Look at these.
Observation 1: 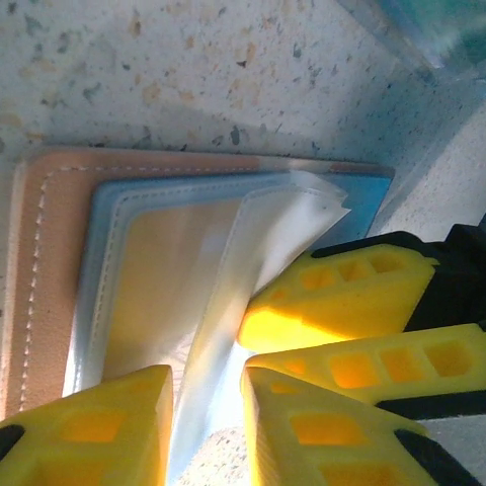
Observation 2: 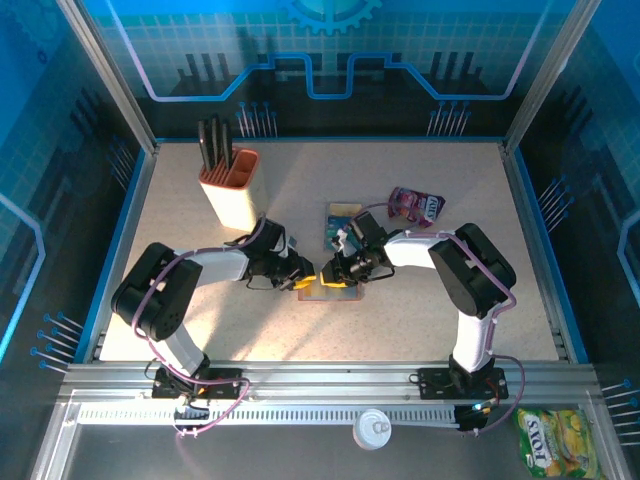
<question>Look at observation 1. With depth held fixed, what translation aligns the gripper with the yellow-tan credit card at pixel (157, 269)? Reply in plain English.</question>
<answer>To aim the arm at the yellow-tan credit card at pixel (157, 269), jog it 1.1cm to the left and 2.8cm up.</answer>
